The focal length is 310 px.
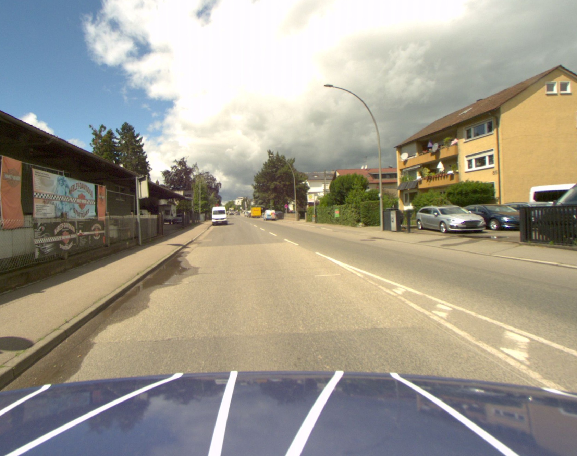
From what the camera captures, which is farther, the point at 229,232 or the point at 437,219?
the point at 229,232

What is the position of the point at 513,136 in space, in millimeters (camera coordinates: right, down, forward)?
(17523, -7379, 28371)

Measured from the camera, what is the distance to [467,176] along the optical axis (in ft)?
105

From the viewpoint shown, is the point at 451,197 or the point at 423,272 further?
the point at 451,197

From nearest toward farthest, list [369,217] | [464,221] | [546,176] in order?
[464,221], [369,217], [546,176]

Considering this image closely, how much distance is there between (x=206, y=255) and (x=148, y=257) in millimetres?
2372

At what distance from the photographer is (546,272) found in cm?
909

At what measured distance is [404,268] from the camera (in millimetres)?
9373

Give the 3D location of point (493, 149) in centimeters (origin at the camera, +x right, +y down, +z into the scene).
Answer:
(1656, -663, 2929)

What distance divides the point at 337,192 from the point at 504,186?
12771mm

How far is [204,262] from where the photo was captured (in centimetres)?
1080

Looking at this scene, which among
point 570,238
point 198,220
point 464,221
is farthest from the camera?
point 198,220

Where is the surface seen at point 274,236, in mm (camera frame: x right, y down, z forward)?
(-1074, 555, 20476)

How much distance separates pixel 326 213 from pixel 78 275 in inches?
1104

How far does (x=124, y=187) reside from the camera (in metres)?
26.6

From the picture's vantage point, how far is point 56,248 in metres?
6.92

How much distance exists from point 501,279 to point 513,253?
472 cm

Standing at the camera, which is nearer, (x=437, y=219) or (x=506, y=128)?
(x=437, y=219)

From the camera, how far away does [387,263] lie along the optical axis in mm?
10119

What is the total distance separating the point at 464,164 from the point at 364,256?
25652 millimetres

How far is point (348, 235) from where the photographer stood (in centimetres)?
2121

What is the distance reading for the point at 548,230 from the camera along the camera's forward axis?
11985 mm

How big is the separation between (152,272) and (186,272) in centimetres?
99
